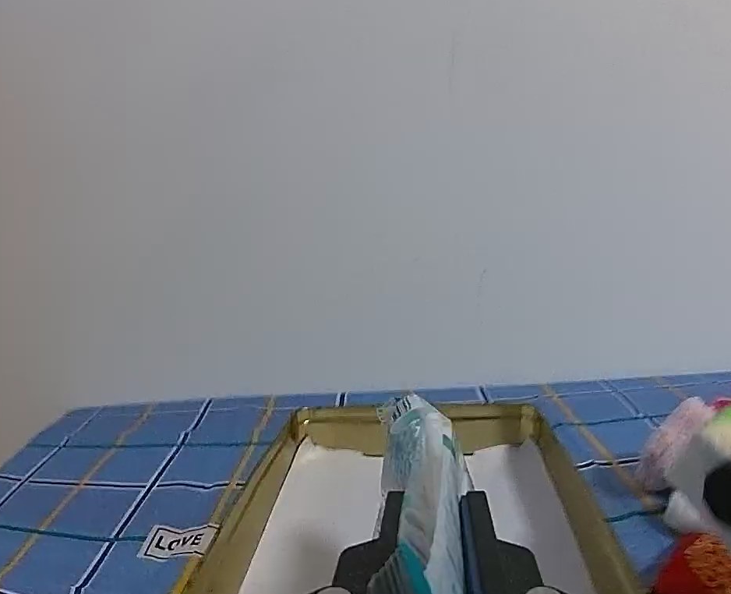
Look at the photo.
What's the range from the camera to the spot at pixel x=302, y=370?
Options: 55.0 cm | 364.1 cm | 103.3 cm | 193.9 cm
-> 55.0 cm
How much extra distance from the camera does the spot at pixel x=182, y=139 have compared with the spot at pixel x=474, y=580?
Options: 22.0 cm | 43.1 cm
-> 43.1 cm
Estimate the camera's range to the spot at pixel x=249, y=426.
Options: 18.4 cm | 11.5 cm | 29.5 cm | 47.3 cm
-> 47.3 cm
